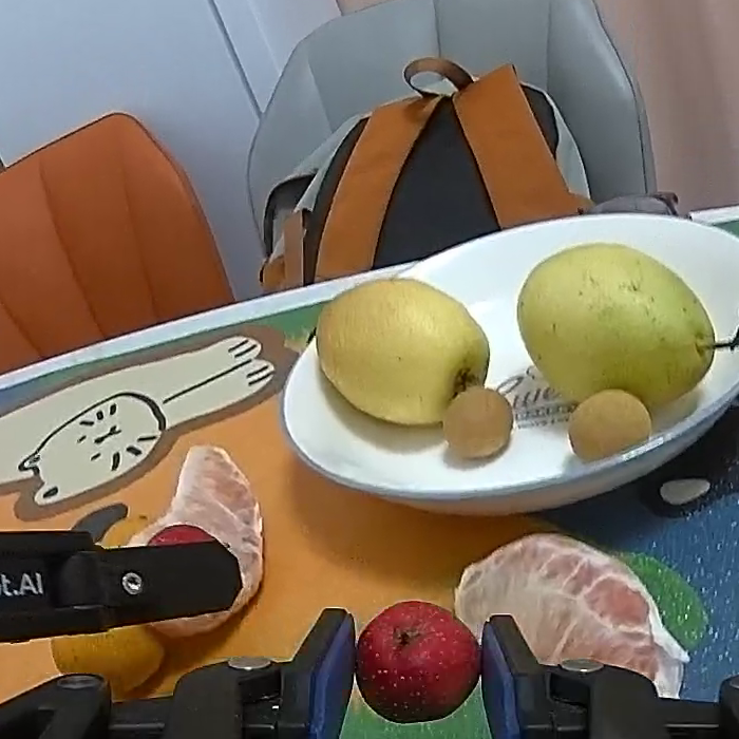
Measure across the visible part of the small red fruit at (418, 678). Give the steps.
Actual span ≈ 2.1 cm
Endpoints: (418, 601), (418, 721)
Span in pixels = 721 - 601 = 120 px
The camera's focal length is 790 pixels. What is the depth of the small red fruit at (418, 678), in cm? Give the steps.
Distance = focal length × actual span / span in pixels = 790 × 2.1 / 120 = 13.8 cm
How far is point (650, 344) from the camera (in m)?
0.262
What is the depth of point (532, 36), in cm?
73.2
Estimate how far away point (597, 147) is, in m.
0.696
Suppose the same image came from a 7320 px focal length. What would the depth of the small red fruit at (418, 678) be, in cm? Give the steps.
Distance = focal length × actual span / span in pixels = 7320 × 2.1 / 120 = 128.1 cm
